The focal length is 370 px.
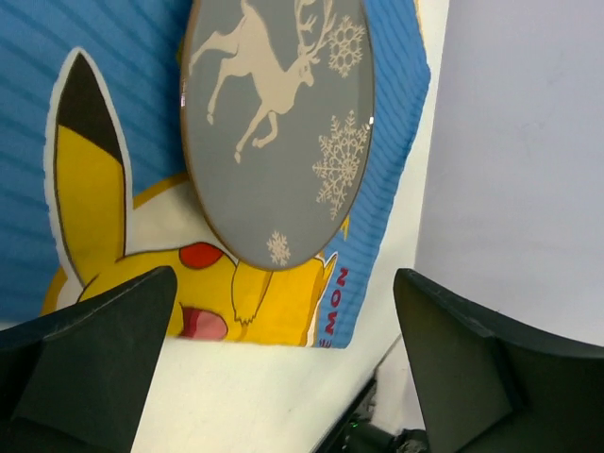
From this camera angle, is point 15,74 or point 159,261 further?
point 159,261

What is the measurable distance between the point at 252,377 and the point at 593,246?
21.97 inches

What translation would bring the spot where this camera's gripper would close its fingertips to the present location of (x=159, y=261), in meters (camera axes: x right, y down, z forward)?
(-0.065, -0.002, 0.037)

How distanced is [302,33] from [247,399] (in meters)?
0.268

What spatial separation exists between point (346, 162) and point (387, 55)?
0.126 meters

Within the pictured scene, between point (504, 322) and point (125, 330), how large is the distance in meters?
0.102

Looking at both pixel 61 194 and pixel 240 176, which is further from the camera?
pixel 240 176

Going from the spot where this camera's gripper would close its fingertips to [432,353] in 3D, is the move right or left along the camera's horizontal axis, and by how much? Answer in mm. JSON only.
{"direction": "right", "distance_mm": 45}

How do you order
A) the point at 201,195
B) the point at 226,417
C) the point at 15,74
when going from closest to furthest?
the point at 15,74 < the point at 201,195 < the point at 226,417

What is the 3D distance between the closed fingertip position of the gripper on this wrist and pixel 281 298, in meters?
0.148

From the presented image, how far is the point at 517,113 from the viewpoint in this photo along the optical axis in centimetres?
56.1

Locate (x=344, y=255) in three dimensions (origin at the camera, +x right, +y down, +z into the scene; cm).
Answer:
(4.8, 2.3, 37.6)

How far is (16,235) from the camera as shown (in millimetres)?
131

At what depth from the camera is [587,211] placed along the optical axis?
21.45 inches

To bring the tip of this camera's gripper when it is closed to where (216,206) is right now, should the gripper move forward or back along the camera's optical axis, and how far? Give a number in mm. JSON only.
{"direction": "forward", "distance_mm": 47}

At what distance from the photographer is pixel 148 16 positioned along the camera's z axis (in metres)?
0.154

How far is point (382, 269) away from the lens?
493 mm

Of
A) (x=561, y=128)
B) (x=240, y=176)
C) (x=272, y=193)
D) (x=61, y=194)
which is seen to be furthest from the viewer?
(x=561, y=128)

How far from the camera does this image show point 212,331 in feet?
0.757

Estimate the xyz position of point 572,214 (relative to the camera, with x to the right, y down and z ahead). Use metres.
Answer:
(0.418, -0.027, 0.556)

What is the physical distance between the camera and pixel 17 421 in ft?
0.220

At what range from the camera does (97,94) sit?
0.144m

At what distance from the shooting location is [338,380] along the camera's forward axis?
1.466 ft

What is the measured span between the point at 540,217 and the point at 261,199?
0.535 m

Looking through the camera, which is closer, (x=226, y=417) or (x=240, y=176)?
(x=240, y=176)

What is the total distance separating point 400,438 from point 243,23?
50.0cm

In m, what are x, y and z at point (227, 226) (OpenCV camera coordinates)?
(-0.039, -0.003, 0.208)
